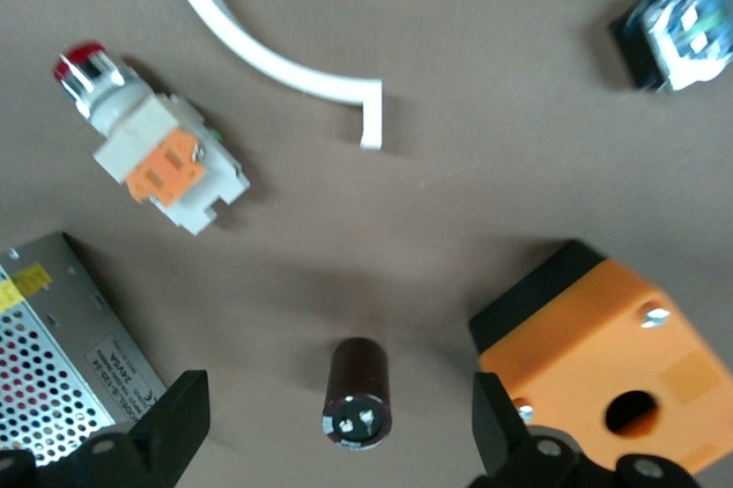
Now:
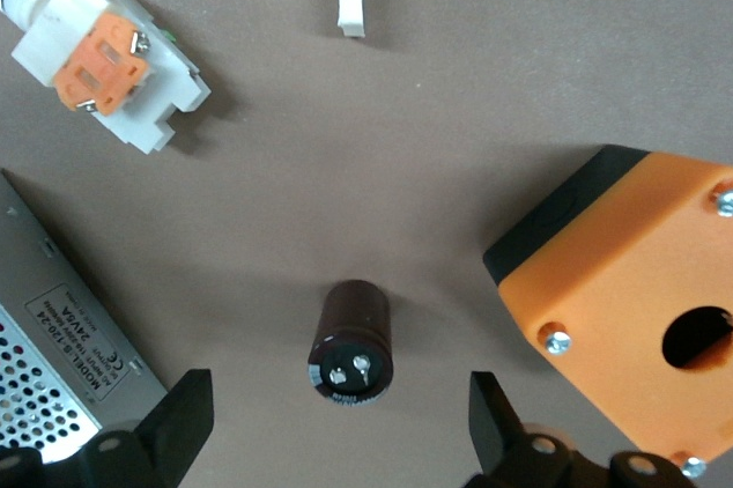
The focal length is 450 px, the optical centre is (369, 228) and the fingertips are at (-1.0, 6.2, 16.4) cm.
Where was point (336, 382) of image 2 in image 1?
[344, 431]
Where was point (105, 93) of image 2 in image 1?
[168, 190]
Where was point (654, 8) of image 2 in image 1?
[614, 137]
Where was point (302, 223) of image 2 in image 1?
[317, 289]
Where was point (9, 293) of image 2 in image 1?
[72, 345]
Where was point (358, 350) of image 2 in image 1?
[364, 406]
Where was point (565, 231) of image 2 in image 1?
[535, 318]
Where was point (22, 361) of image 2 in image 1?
[79, 402]
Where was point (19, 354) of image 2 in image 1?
[77, 397]
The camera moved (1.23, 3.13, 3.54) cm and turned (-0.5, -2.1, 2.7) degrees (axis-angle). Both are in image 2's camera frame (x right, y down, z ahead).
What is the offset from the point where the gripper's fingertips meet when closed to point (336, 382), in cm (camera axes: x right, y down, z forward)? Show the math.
In image 1: (344, 431)
Lens distortion: small
With the camera's turn undone = (344, 431) rotated by (0.5, 2.1, -2.7) degrees = (370, 427)
Shift in y = 427 - 382 = 45 px
Pixels from centre = 427 - 228 = 199 px
Depth = (focal length * move down - pixels from centre * move ahead) / shift = (450 * 3.13 - 199 * 3.54) / 45 = (1408.5 - 704.46) / 45 = 704.04 / 45 = 15.6 cm
Right of the camera = (x - centre x) * depth / focal length = (336 - 369) * 15.6 / 450 = -1.1 cm
Down from the camera = (y - centre y) * depth / focal length = (382 - 228) * 15.6 / 450 = 5.3 cm
From the fingertips = (right, down, depth) - fingertips = (-1.1, 5.3, 15.6) - (-1.0, 6.2, 16.4) = (-0.1, -0.9, -0.8) cm
Between the fingers? yes
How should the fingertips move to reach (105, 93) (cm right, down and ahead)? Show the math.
In image 1: (168, 190)
Lens distortion: small
With the camera's turn undone = (168, 190) rotated by (0.5, 2.1, -2.7) degrees = (186, 196)
Shift in y = 196 - 93 = 103 px
Pixels from centre = 196 - 228 = -32 px
Depth = (focal length * move down - pixels from centre * move ahead) / shift = (450 * 3.13 - (-32) * 3.54) / 103 = (1408.5 - (-113.28)) / 103 = 1521.78 / 103 = 14.8 cm
Right of the camera = (x - centre x) * depth / focal length = (105 - 369) * 14.8 / 450 = -8.7 cm
Down from the camera = (y - centre y) * depth / focal length = (93 - 228) * 14.8 / 450 = -4.4 cm
From the fingertips = (right, down, depth) - fingertips = (-8.7, -4.4, 14.8) - (-1.0, 6.2, 16.4) = (-7.7, -10.6, -1.6) cm
Between the fingers? no
